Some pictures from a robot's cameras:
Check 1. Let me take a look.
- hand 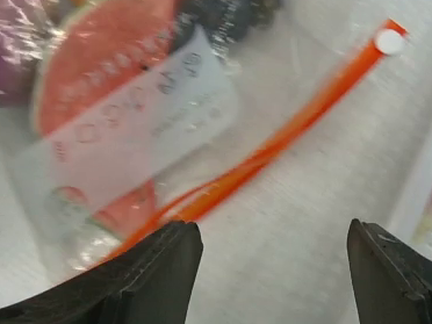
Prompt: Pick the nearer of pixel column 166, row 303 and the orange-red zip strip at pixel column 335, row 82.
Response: Pixel column 166, row 303 sits closer.

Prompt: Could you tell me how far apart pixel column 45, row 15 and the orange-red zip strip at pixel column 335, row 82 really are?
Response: I'd say 186 mm.

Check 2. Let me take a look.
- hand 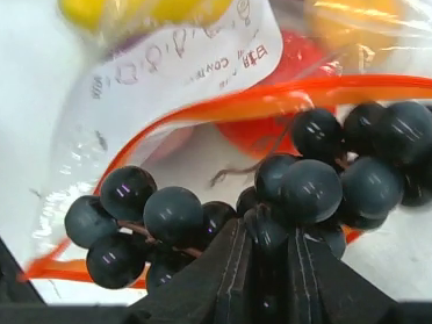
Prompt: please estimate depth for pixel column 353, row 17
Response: Roughly 268 mm from the viewpoint.

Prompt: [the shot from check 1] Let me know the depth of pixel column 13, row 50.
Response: Depth: 248 mm.

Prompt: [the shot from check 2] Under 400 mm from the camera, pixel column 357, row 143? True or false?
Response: True.

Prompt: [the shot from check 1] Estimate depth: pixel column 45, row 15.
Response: Maybe 247 mm.

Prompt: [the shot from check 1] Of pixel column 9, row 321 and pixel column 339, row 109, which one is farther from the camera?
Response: The more distant is pixel column 339, row 109.

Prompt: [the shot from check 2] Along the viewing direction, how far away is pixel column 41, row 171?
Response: About 329 mm from the camera.

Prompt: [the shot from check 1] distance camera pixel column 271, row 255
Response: It's 300 mm away.

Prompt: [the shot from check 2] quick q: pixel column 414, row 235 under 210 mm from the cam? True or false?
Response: False.

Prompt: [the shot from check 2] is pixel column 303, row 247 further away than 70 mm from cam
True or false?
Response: True.

